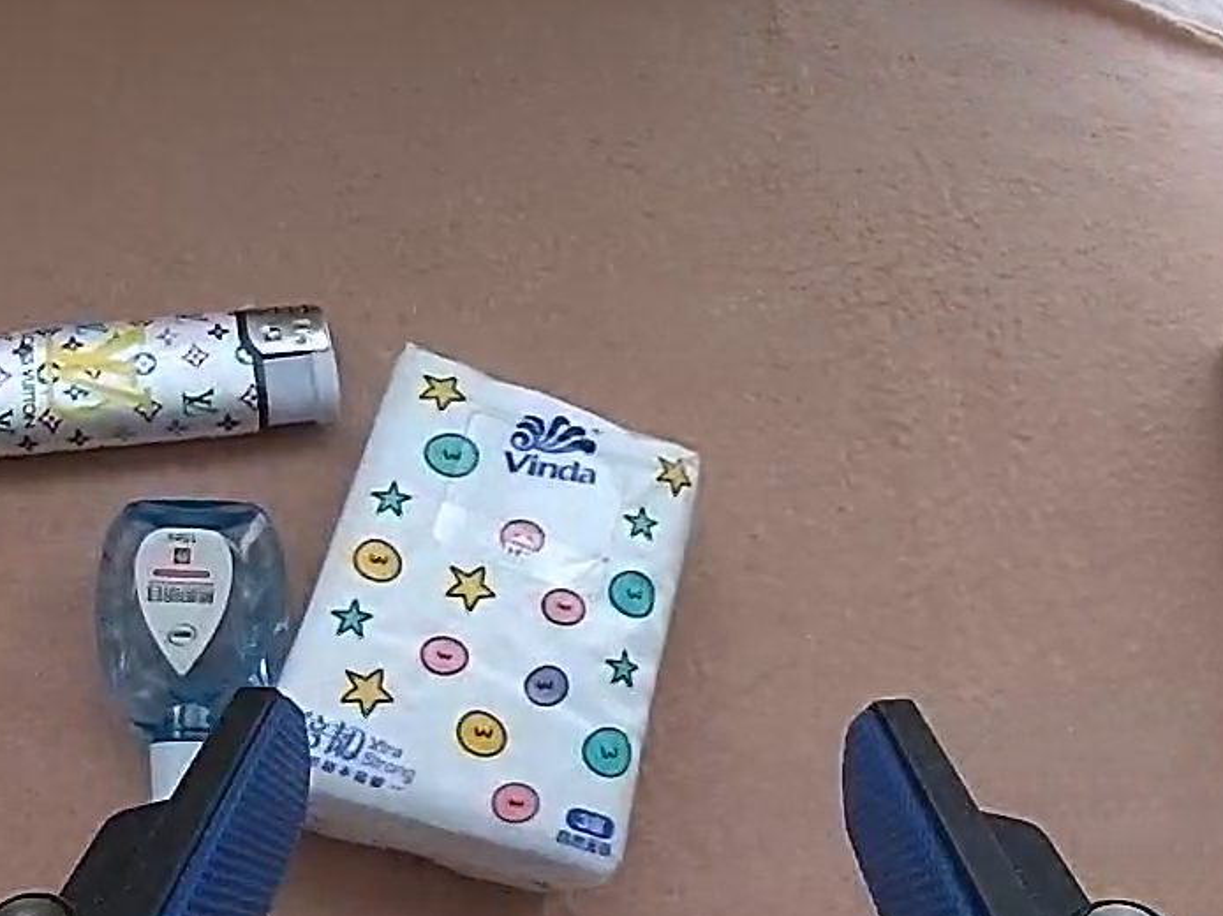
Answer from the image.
Assuming x increases rightward, does the patterned white tube have a smaller x-coordinate than the image's centre pixel?
yes
To pass between the Vinda tissue pack and the small blue bottle at column 187, row 619 without going around either, which side of the small blue bottle at column 187, row 619 should the fingers skim past, left or right?
right
Using screen coordinates where y increases downward, is the dy needed to move a cursor from the patterned white tube to the small blue bottle at column 187, row 619 positive or negative?
positive
From the camera's view, which of the two is not the leftmost: the patterned white tube or the Vinda tissue pack?
the Vinda tissue pack
